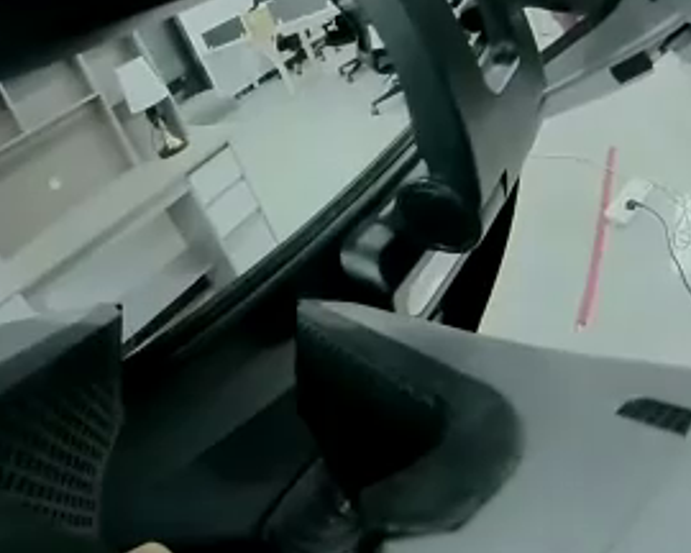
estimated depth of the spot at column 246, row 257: 1.469 meters
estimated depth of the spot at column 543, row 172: 1.663 meters
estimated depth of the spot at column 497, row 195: 0.123 meters
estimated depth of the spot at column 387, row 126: 2.475 meters
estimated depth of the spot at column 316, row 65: 4.110 meters
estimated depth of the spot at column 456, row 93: 0.101 meters
